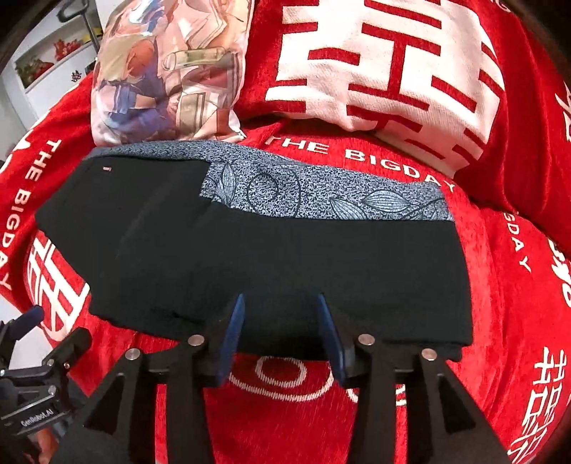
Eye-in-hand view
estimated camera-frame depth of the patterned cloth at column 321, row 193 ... 6.7 in
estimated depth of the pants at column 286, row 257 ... 5.9 in
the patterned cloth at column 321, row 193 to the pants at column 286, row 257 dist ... 2.4 in
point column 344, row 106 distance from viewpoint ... 10.2 in
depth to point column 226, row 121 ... 10.4 in
